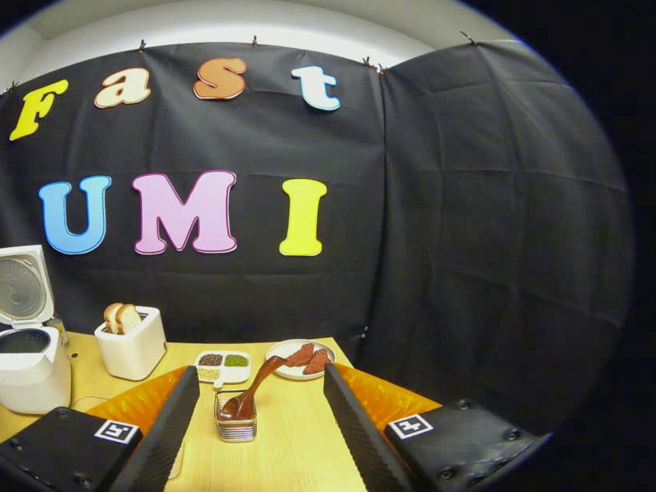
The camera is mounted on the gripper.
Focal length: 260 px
Measured from the camera, the plate at [280, 350] is 68.1 cm away.
The camera sees the point at [221, 160] at a depth of 74.5 cm.
Seen from the camera, the white toaster at [132, 343] lies at a depth of 41.2 cm.
In this image, the depth of the point at [102, 173] is roughly 57.5 cm.
The estimated depth of the point at [126, 328] from the camera is 43.4 cm.
The point at [380, 336] is at a depth of 97.9 cm.
